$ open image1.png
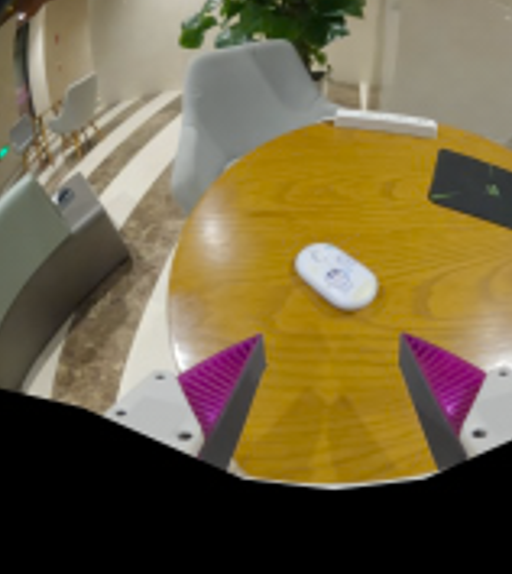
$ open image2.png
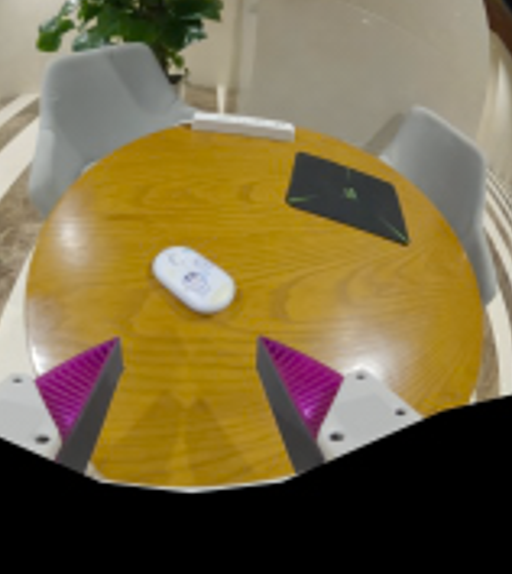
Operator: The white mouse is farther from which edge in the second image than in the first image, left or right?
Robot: right
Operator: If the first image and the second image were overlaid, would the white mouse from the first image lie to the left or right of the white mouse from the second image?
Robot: right
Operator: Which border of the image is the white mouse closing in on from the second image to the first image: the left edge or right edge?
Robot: right edge
